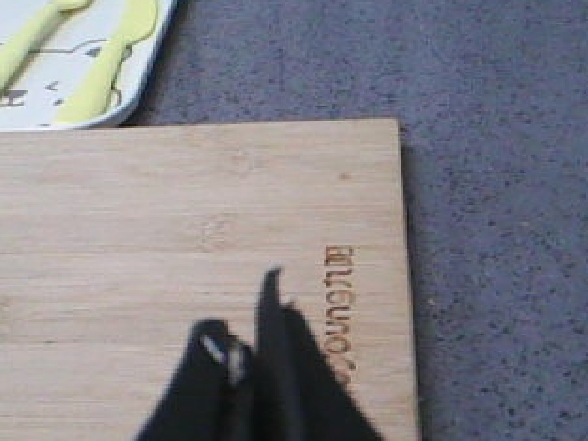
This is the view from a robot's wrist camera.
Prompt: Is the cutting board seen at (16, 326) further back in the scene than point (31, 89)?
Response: No.

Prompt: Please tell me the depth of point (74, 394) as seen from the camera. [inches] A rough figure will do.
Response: Depth: 11 inches.

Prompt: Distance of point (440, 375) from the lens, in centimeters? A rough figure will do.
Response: Approximately 31 centimeters.

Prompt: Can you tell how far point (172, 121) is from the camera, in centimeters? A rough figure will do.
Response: Somewhere near 44 centimeters.

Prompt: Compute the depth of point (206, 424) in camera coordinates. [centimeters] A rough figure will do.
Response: The depth is 9 centimeters.

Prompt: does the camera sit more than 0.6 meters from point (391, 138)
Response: No.

